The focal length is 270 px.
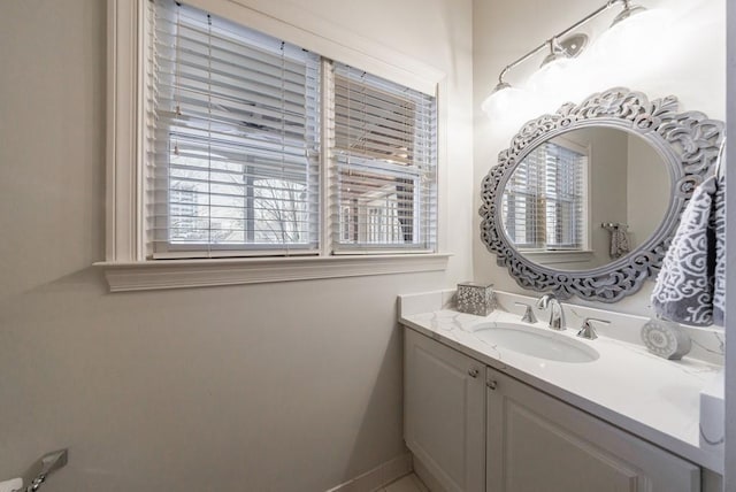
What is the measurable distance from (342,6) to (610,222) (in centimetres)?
152

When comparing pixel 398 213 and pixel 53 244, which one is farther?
pixel 398 213

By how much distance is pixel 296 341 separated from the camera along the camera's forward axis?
3.79ft

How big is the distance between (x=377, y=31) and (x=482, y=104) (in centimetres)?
69

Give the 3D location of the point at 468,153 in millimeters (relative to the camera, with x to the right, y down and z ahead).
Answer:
(624, -574, 1654)

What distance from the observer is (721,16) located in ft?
2.80

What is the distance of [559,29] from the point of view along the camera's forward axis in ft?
4.16

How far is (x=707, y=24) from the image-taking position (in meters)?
0.88

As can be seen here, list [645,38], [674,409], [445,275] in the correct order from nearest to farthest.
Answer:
[674,409], [645,38], [445,275]

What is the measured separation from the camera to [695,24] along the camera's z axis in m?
0.90

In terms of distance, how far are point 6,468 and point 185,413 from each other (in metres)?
0.43

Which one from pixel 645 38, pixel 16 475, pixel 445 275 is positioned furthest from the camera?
pixel 445 275

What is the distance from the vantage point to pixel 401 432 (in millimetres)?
1426

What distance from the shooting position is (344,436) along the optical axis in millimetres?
1270

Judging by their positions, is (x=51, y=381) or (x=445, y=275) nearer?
(x=51, y=381)

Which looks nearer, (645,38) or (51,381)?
(51,381)

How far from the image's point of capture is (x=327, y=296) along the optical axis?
122 cm

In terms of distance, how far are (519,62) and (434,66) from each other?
44 centimetres

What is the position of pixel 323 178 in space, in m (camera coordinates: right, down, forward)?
(-0.20, -0.30, 1.21)

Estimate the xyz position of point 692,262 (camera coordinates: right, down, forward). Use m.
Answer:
(0.59, 0.03, 0.49)

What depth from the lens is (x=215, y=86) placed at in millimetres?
1017

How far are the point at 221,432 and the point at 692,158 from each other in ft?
6.37

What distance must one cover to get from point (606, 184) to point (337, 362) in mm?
1419
